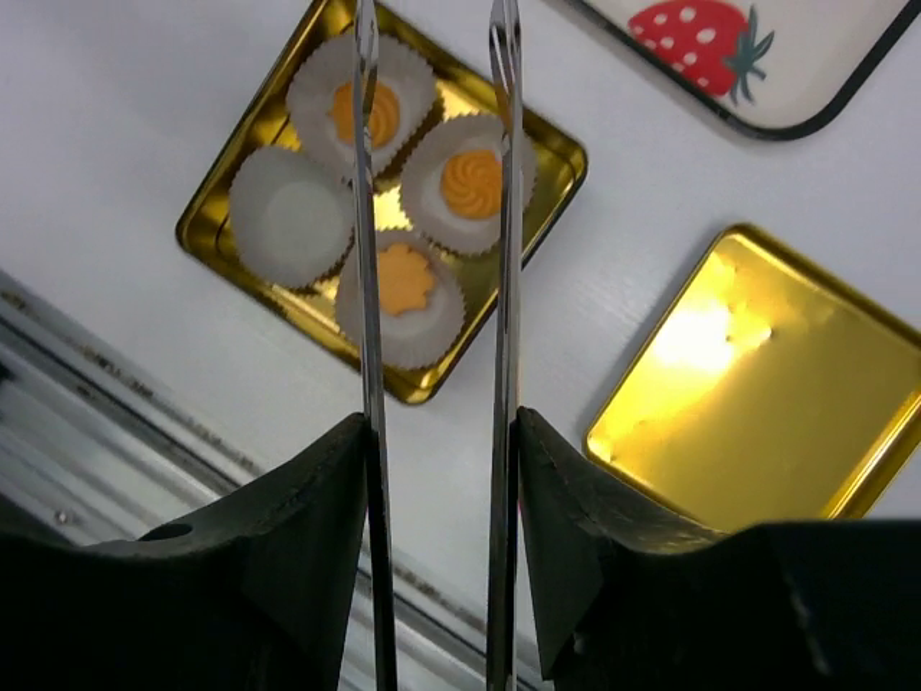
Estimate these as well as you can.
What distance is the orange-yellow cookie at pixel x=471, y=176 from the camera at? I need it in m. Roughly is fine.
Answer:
Around 0.33 m.
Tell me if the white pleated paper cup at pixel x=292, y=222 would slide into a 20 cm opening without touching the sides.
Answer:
Yes.
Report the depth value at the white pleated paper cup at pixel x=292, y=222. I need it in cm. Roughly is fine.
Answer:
The depth is 34 cm.
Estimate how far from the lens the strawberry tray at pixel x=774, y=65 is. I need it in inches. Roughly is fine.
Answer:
I'd estimate 13 in.
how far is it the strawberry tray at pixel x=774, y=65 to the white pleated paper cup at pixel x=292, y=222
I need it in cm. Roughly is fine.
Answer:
Just about 30 cm.
